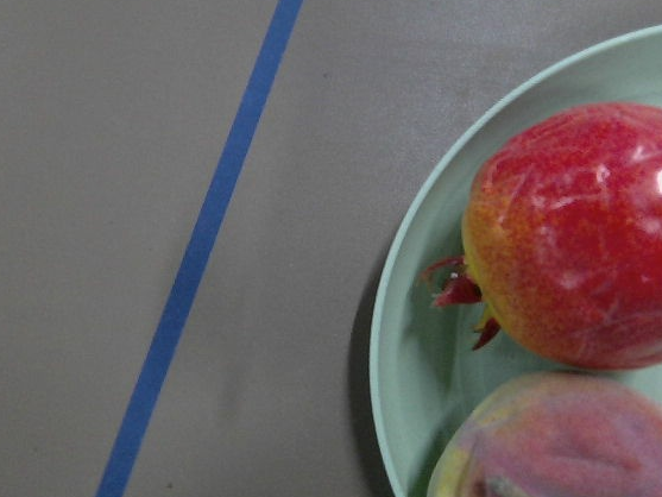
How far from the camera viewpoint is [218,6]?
0.235 metres

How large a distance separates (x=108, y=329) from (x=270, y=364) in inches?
2.60

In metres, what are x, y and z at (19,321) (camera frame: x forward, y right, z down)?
(0.216, -0.125, 0.029)

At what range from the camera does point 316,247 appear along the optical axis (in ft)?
0.717

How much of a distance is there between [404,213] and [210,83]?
98 mm

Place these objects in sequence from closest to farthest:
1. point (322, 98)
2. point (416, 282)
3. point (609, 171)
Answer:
point (609, 171), point (416, 282), point (322, 98)

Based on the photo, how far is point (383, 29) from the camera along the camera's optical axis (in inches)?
9.14

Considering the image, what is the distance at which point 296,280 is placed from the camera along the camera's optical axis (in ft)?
0.711

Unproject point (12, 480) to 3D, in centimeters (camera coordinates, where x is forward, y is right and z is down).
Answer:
(20.7, -12.3, 9.0)

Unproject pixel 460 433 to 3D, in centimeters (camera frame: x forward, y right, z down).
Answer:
(17.6, 4.1, 5.9)

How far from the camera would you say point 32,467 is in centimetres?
20.8

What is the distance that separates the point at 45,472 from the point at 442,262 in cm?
17.1

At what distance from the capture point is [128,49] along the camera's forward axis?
0.763 feet

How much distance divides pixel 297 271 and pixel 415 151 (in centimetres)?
6.8

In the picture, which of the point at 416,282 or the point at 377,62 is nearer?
the point at 416,282

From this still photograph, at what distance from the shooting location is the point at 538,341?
168 millimetres

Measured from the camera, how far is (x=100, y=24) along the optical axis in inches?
9.24

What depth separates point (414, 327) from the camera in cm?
20.0

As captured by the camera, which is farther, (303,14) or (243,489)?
(303,14)

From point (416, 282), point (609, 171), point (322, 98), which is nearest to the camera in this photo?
point (609, 171)

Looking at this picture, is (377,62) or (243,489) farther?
(377,62)

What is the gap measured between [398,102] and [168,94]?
0.097 meters

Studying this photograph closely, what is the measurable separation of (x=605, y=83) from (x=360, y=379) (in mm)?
143
